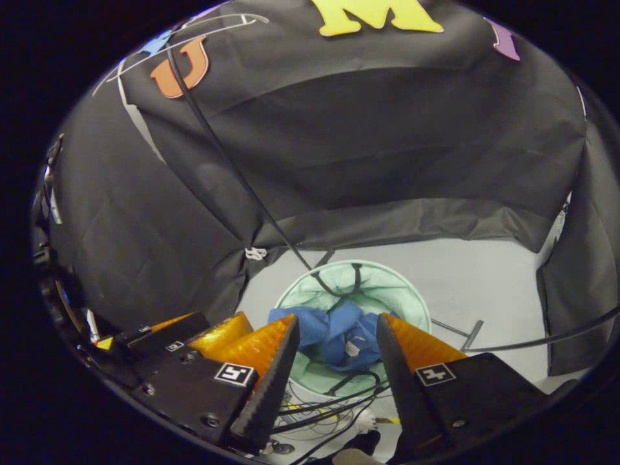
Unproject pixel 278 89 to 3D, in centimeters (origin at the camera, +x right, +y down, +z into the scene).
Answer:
(-11.0, -46.8, 46.1)

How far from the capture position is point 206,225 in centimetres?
93.2

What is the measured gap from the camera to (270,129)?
1.918ft

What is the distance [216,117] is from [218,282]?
857mm

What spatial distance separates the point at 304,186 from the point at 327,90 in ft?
1.377

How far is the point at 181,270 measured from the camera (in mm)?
831

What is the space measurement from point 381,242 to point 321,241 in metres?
0.299

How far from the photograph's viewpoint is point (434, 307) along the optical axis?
0.647 m

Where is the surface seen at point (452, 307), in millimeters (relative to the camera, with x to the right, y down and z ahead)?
(536, 331, 608)

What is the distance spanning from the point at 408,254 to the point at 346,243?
314 mm

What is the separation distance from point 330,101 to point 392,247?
77.6cm

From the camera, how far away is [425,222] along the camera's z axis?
0.847 meters

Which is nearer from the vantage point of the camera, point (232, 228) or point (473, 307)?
point (473, 307)

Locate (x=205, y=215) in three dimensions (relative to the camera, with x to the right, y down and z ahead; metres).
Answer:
(-0.516, -0.096, 0.920)

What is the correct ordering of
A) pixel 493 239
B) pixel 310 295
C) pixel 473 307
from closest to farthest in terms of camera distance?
1. pixel 310 295
2. pixel 473 307
3. pixel 493 239

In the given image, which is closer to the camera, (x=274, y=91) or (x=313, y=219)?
(x=274, y=91)

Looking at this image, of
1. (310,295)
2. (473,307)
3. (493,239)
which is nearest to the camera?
(310,295)

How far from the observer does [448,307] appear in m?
0.619

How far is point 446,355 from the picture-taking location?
7.2 centimetres

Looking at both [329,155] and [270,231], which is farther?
[270,231]

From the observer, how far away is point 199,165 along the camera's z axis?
2.460ft

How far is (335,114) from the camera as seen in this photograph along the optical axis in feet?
1.698

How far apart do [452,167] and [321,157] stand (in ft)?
1.571
